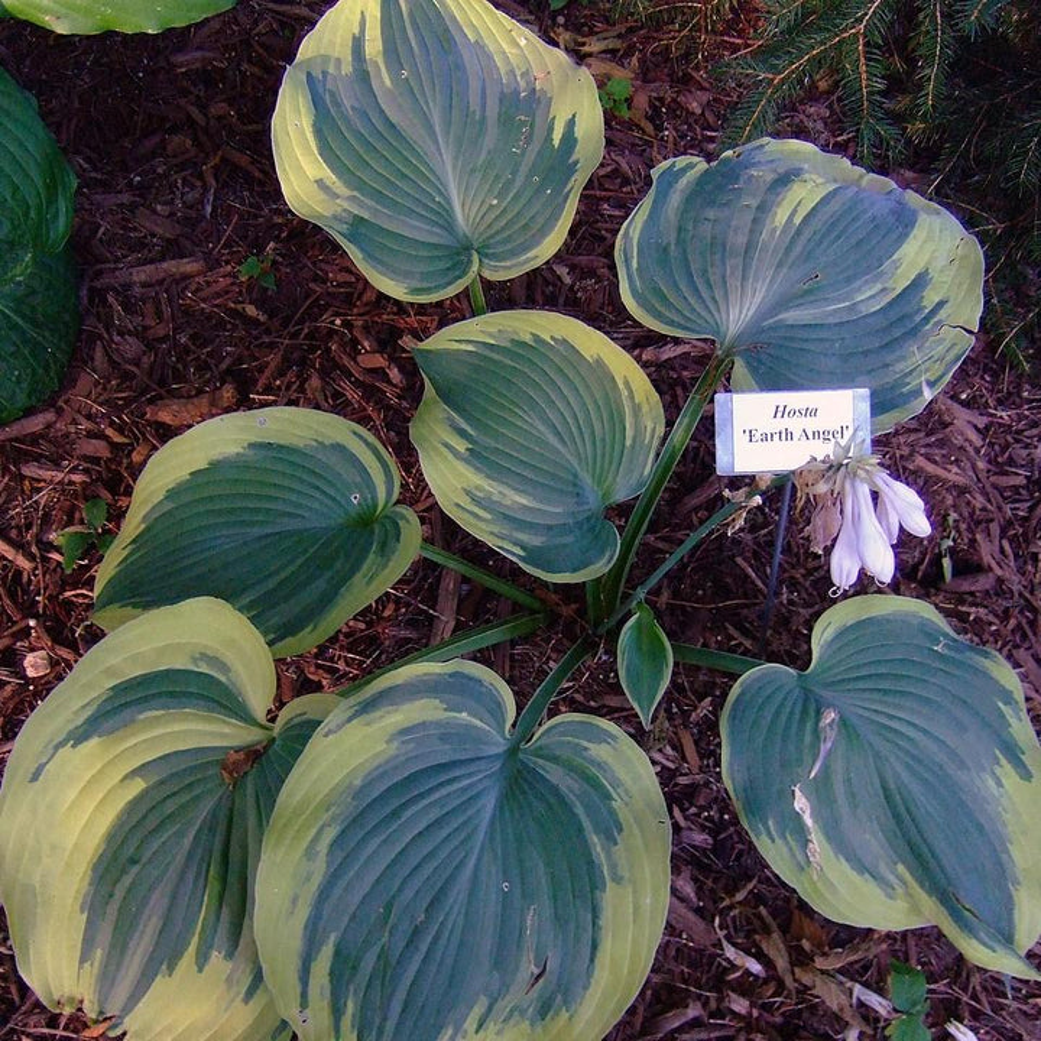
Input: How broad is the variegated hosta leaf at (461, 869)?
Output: 20.9 cm
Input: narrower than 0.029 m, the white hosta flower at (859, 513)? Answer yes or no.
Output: no
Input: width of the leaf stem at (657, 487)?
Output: 1.1 cm
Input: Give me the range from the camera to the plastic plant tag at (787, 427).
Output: 74.6 cm
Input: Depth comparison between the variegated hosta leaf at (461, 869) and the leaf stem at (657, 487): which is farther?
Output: the leaf stem
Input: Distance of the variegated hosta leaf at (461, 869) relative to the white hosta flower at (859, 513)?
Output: 27.2 cm
